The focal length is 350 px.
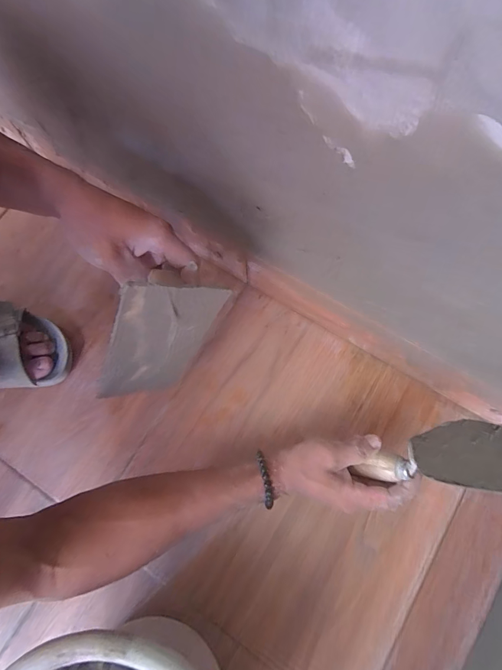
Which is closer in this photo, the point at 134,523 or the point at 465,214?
the point at 465,214

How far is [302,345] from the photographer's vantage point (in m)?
0.485

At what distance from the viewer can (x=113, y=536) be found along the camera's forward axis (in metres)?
0.312

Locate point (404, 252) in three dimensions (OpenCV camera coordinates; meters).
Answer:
(0.118, -0.064, 0.269)

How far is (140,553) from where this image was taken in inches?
12.45

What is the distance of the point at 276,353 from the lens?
0.488 meters

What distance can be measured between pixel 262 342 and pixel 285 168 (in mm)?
269

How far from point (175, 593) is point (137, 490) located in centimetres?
16.3

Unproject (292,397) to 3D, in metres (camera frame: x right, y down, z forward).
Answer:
(0.055, 0.084, 0.465)

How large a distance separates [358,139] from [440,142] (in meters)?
0.045

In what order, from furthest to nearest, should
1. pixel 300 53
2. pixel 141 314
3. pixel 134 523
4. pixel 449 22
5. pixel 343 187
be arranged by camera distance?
1. pixel 134 523
2. pixel 141 314
3. pixel 343 187
4. pixel 300 53
5. pixel 449 22

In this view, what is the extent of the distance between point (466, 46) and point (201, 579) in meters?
0.519

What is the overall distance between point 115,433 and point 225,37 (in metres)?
0.438

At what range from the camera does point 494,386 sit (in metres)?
0.359

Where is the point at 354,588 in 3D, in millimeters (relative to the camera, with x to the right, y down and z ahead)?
(124, 303, 417)

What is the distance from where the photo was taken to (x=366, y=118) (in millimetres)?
188

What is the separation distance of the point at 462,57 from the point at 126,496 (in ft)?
1.306

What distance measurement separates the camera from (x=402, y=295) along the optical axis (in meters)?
0.318

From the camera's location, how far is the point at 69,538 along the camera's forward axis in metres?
0.307

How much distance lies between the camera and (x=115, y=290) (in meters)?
0.515

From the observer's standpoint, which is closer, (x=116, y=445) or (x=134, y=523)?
(x=134, y=523)

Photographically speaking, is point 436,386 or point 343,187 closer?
point 343,187

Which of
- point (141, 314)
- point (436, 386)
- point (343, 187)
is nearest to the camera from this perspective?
point (343, 187)
